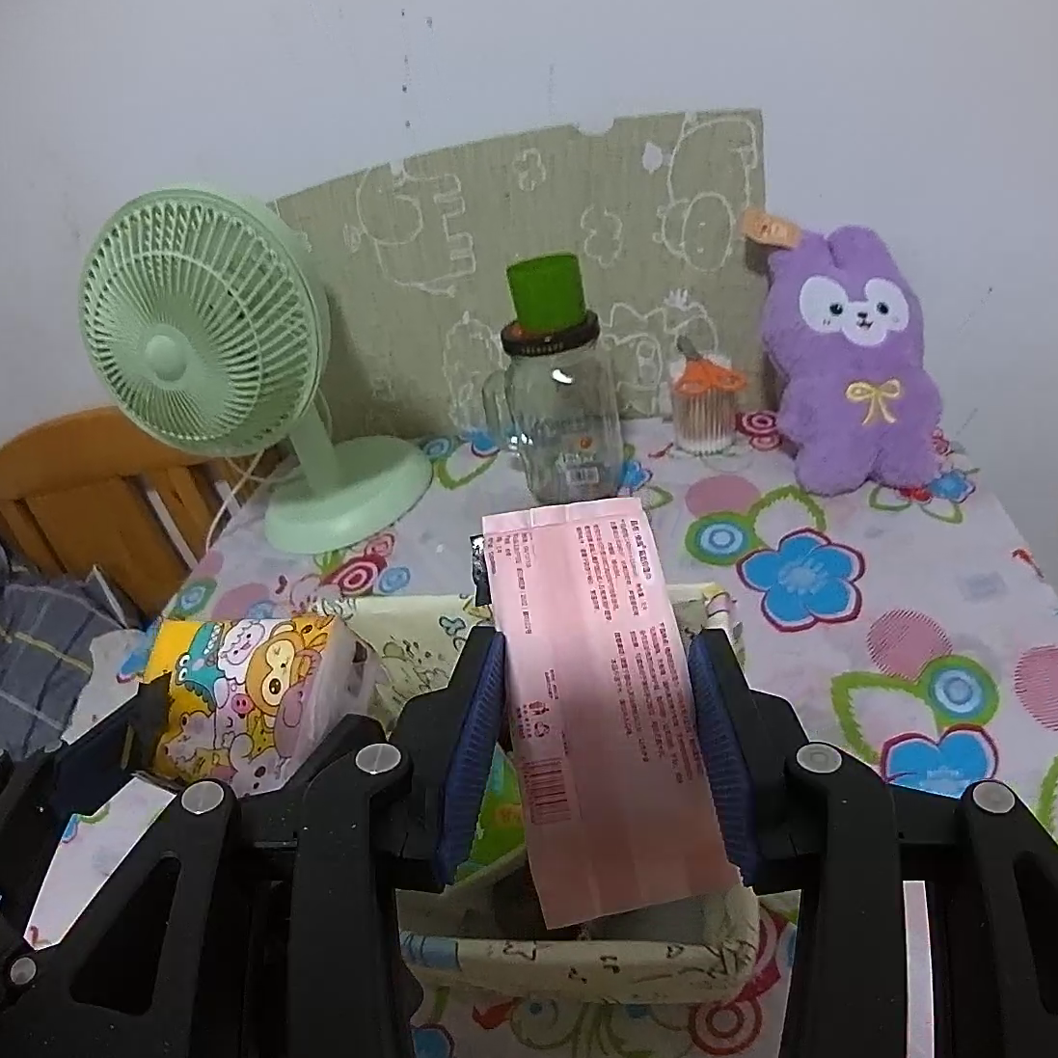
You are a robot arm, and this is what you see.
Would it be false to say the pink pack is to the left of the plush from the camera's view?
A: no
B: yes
A
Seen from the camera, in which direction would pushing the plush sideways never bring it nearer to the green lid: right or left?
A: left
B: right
B
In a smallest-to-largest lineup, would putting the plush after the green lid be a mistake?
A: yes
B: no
B
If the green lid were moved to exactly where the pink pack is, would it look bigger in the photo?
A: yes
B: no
A
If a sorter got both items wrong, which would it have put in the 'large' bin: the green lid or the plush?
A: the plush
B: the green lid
B
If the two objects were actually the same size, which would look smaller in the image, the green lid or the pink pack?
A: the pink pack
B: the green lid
B
